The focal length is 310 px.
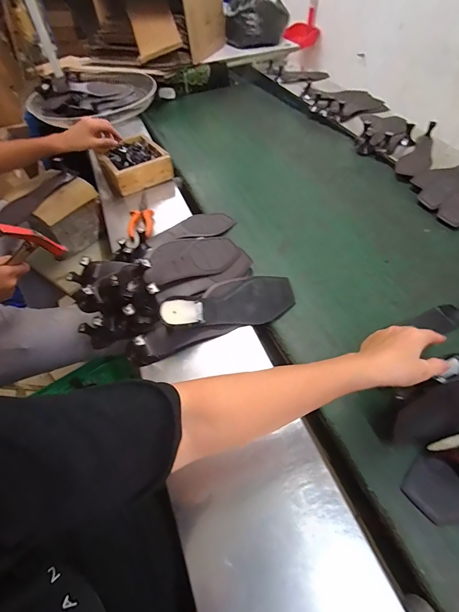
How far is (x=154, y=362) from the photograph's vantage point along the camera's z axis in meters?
0.505

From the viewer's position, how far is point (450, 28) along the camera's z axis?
140.8cm

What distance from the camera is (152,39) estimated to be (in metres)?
1.383

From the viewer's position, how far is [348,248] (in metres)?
0.674

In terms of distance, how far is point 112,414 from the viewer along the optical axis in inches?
9.38

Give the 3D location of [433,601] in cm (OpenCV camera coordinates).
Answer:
(21.5, 31.1, 32.7)

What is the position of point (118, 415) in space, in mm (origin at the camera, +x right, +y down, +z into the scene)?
(-87, 86, 244)

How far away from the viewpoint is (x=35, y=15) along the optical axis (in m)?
1.197

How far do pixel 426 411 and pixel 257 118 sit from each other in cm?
104.7

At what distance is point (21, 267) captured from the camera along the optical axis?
60.4cm

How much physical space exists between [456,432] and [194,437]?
1.193 feet

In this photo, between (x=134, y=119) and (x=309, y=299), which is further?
(x=134, y=119)

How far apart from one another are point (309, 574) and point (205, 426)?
0.666 ft

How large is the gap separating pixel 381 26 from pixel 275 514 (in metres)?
2.493

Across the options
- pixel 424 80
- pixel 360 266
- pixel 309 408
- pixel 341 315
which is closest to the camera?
pixel 309 408

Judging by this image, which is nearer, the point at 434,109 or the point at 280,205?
the point at 280,205

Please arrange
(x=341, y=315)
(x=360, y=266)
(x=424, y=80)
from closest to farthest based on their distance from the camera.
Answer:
(x=341, y=315) → (x=360, y=266) → (x=424, y=80)

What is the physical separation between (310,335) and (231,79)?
59.66 inches

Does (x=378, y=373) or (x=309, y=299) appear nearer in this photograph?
(x=378, y=373)

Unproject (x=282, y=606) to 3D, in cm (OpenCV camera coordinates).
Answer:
(5.5, 31.3, 32.4)

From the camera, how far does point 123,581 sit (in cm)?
36.8

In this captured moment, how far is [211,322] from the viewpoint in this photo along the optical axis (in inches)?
20.37

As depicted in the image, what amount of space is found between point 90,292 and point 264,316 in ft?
0.955
